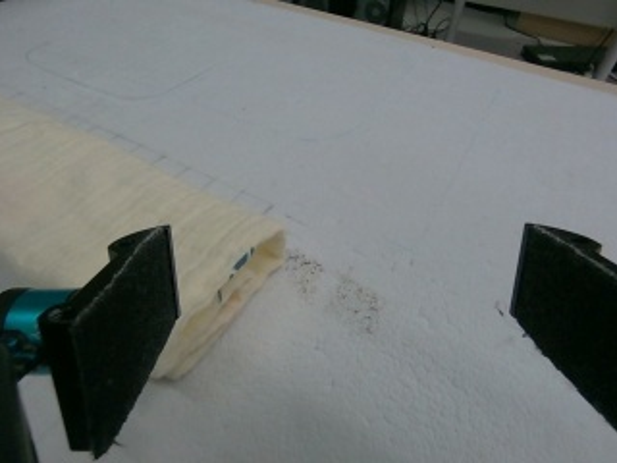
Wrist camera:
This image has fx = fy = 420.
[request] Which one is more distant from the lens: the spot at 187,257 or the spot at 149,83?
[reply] The spot at 149,83
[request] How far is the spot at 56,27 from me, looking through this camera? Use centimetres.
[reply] 38cm
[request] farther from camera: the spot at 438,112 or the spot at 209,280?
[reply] The spot at 438,112
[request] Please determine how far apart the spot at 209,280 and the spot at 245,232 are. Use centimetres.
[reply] 3cm
